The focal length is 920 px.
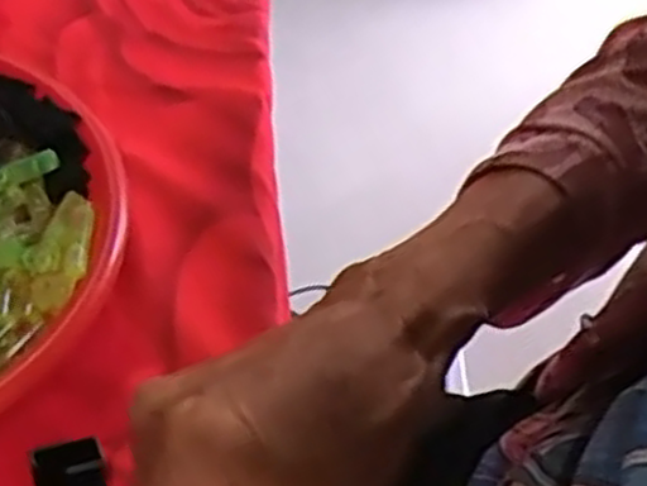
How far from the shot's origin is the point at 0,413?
0.318 m

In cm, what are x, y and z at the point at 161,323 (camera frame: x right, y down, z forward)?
(-6.9, 3.4, 38.6)

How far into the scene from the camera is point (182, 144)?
0.457 metres

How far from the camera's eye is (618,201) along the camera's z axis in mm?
349

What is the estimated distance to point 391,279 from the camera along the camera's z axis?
0.975 feet

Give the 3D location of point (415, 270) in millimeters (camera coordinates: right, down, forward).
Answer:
(28, 9, 298)

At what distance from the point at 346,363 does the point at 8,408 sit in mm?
135

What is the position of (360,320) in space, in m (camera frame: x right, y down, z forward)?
(0.010, 0.024, 0.281)

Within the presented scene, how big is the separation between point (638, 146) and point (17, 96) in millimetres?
271

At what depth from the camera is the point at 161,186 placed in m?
0.431

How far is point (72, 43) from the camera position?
0.504 meters

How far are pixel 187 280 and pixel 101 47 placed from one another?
17.9 cm

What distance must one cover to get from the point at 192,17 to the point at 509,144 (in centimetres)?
24.6

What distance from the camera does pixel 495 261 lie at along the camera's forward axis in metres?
0.301

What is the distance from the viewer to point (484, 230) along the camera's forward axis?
31.0 cm

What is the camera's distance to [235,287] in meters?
0.401
